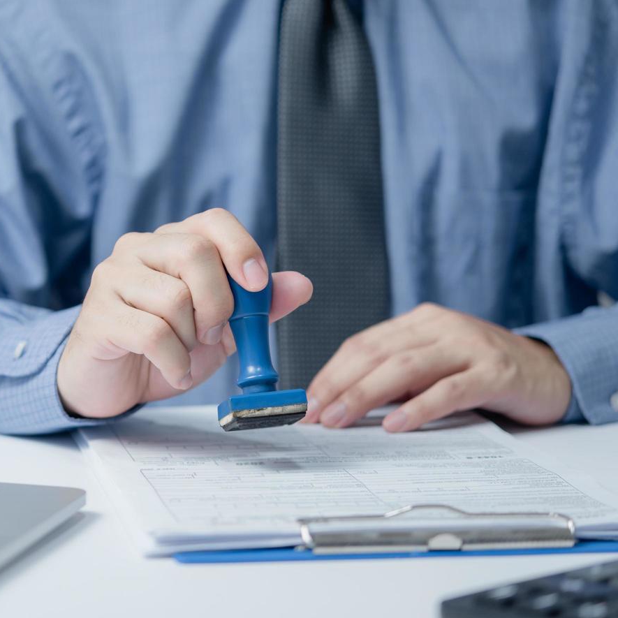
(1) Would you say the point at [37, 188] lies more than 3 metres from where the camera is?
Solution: No.
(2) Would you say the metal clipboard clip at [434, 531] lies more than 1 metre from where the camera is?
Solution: No.
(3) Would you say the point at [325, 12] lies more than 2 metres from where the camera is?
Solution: No.
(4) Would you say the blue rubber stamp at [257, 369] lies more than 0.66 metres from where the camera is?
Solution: Yes.
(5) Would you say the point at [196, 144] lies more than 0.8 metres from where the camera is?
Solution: Yes.
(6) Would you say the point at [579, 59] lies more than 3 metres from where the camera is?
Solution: No.
